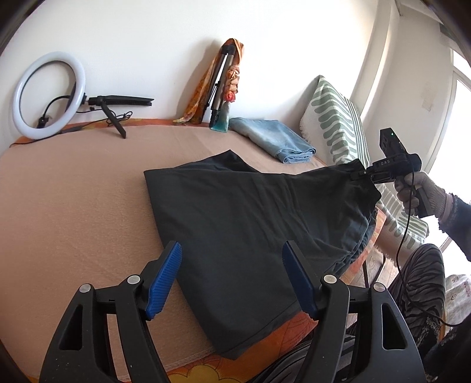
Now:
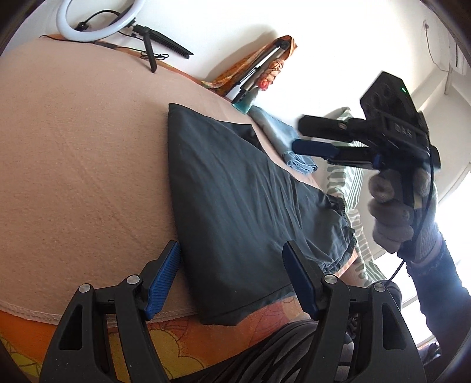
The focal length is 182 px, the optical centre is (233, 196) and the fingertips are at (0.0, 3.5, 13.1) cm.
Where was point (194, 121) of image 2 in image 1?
[170, 179]
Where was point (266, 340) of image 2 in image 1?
[292, 349]
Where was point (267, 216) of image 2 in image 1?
[262, 240]
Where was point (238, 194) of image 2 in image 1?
[223, 234]
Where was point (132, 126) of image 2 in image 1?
[121, 212]
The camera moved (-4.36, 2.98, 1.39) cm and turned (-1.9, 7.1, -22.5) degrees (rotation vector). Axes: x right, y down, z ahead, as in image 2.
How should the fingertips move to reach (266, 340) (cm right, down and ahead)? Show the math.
Match in image 1: (292, 349)
Lens distortion: too large to triangulate
Depth by eye ≈ 11.4 cm
Right of the camera ≈ 2.7 cm
Down from the camera ≈ 11.9 cm
Offset = (right, down, depth) - fingertips = (2.7, 11.9, 11.4) - (0.0, 3.5, 13.1) = (2.7, 8.4, -1.7) cm
Between the fingers? no
